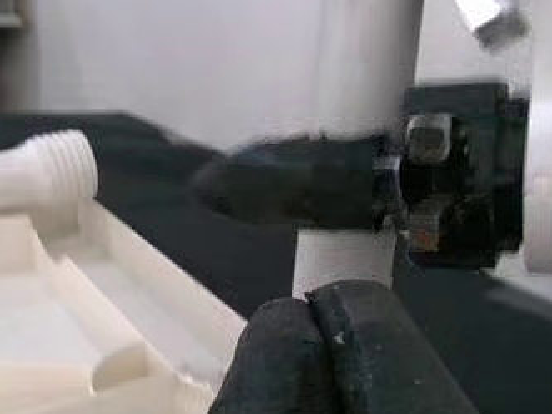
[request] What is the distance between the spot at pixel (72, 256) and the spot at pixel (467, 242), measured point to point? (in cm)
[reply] 31.1 centimeters
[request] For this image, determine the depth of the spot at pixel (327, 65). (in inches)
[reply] 9.3 inches
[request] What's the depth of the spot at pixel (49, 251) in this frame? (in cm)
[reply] 44.8 centimeters
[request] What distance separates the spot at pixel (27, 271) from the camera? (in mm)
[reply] 423 millimeters
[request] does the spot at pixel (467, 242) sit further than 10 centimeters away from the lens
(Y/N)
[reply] Y
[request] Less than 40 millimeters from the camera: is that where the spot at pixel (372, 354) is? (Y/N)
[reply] N
